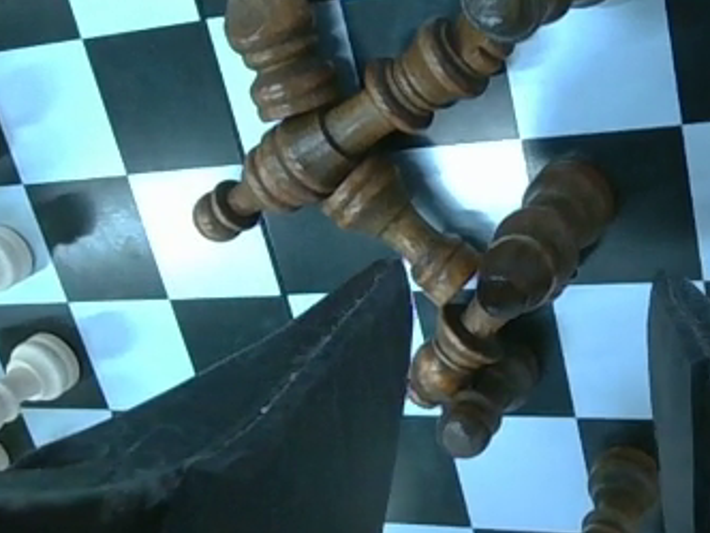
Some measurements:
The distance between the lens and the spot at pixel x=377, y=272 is 143 mm.
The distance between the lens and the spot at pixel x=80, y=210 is 236 mm.
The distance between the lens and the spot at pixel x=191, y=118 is 209 mm.
